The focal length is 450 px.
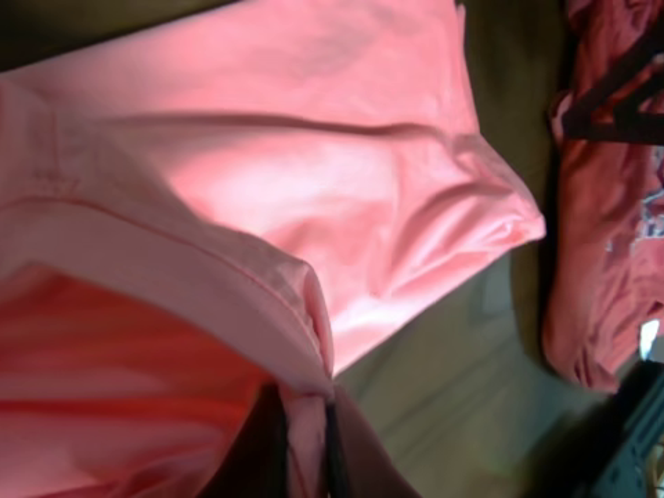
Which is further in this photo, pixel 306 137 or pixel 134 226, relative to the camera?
pixel 306 137

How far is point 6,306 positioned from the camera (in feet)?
0.481

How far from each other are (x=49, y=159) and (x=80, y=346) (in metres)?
0.068

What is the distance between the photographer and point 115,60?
17.3 cm

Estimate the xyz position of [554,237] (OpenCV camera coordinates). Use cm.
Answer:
(17.8, -0.9, 37.0)

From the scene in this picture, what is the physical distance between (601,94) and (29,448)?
1.025 ft

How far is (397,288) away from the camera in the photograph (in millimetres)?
257

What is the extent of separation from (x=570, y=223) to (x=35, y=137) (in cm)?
33.7

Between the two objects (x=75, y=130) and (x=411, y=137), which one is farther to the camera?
(x=411, y=137)

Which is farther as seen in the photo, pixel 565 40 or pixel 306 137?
pixel 565 40

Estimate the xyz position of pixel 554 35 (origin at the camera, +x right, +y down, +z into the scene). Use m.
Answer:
(0.173, -0.168, 0.359)

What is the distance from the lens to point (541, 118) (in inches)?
14.01

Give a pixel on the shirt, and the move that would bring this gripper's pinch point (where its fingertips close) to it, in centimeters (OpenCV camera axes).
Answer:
(317,180), offset (-0.2, -6.8, 13.2)

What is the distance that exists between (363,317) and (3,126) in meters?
0.182

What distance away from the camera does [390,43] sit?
251 mm

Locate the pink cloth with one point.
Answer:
[306,407]

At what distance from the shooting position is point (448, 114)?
10.92 inches

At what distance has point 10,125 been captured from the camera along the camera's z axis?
0.479 feet

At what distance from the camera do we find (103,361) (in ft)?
0.529
